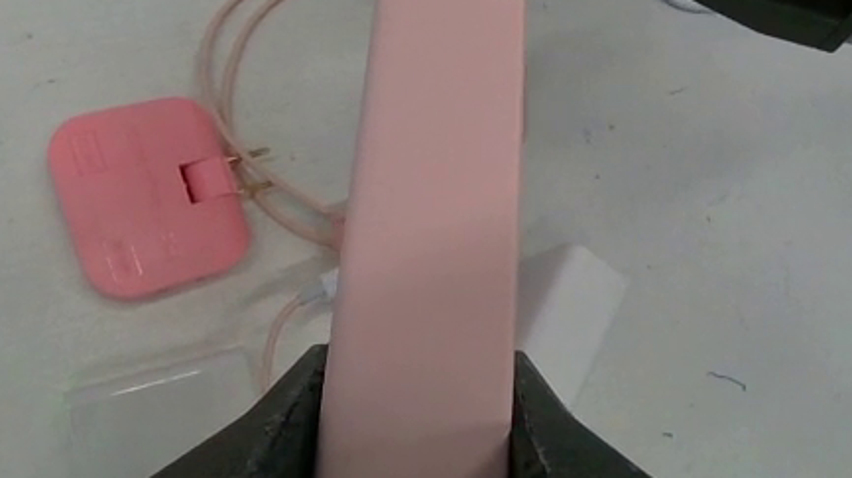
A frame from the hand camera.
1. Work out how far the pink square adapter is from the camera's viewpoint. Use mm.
260
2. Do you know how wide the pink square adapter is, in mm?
55
